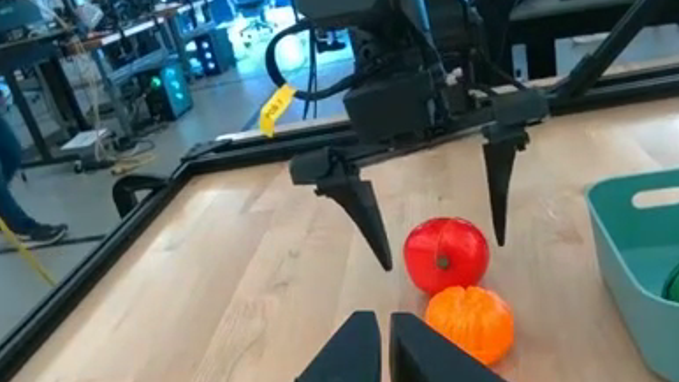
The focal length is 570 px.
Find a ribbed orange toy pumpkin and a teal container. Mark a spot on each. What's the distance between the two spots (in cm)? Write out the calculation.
Ribbed orange toy pumpkin: at (468, 315), depth ~ 33.0 cm
Teal container: at (649, 236), depth ~ 39.5 cm
Offset in the image plane ~ 15.0 cm
Depth offset = 39.5 - 33.0 = 6.5 cm
Distance = sqrt(offset in the image plane**2 + depth offset**2) = sqrt(15.0**2 + 6.5**2) = 16.3 cm
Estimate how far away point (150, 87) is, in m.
4.38
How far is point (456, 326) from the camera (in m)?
0.33
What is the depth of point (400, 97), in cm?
33.1
